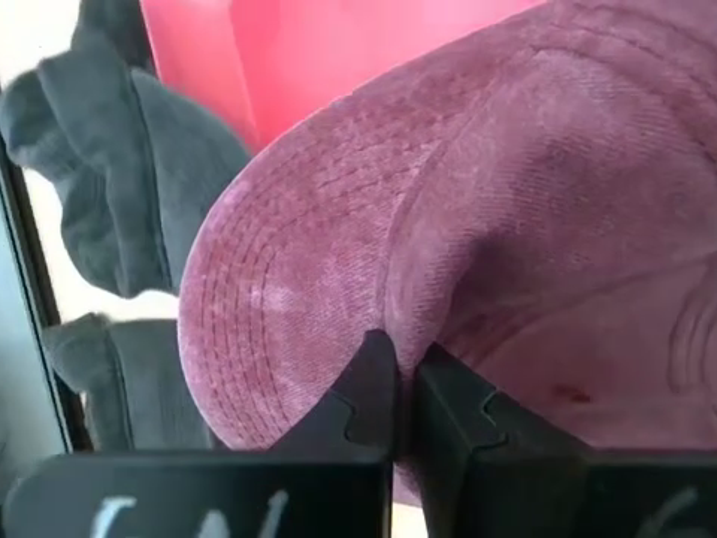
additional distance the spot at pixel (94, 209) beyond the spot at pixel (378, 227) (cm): 23.7
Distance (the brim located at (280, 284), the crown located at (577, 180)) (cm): 7.9
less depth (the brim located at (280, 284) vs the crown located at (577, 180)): crown
